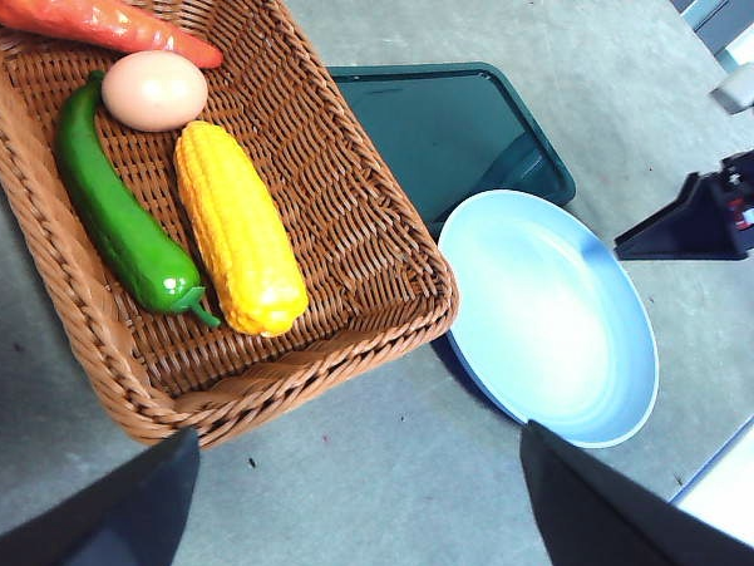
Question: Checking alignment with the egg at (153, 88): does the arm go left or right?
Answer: Left

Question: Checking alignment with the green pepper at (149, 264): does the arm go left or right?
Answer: Left

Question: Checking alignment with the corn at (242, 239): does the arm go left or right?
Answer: Left

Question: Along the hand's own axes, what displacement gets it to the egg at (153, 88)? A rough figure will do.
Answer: Left 0.12 m, up 0.07 m, forward 0.23 m

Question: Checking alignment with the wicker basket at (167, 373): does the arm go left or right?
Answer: Left

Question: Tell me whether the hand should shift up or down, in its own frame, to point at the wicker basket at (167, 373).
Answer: Down

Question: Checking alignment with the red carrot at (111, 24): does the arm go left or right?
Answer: Left

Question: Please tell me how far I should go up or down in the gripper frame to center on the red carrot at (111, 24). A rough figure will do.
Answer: Up 0.10 m

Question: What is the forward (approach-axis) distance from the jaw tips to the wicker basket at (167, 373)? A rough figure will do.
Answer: About 0.15 m

